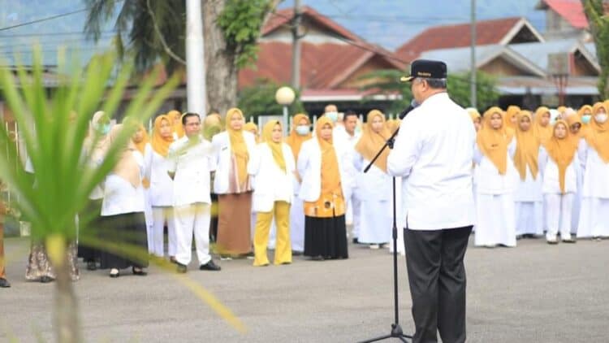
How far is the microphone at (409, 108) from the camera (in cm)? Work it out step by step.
Edges: (417, 101), (400, 119)
Real size across the line of sight: about 16.1 cm
Apparent size = sqrt((417 - 400)^2 + (119 - 101)^2) = 25 px
Focal length: about 1210 px
Depth = focal length * real size / apparent size = 1210 * 16.1 / 25 = 779.2 cm
